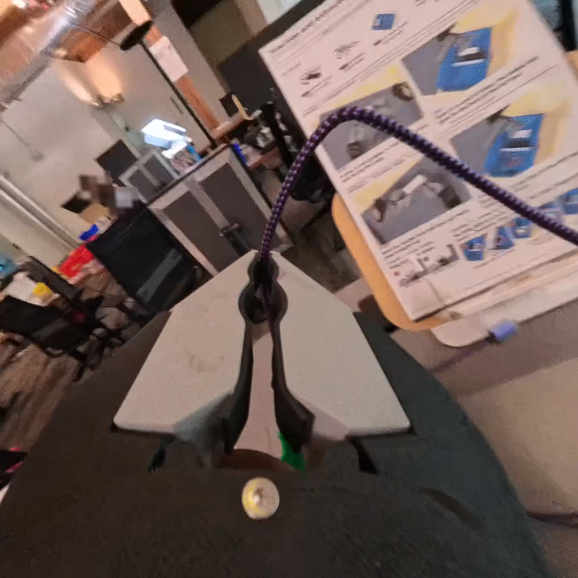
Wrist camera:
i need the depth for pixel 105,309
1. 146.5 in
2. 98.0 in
1.
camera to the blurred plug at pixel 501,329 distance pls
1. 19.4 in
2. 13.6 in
1.
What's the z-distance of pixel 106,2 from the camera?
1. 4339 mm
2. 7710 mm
1.
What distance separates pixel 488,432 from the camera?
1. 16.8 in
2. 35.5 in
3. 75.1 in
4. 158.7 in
1.
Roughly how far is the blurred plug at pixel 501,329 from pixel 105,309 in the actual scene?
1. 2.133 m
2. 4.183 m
2.
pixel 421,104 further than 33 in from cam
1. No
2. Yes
1.
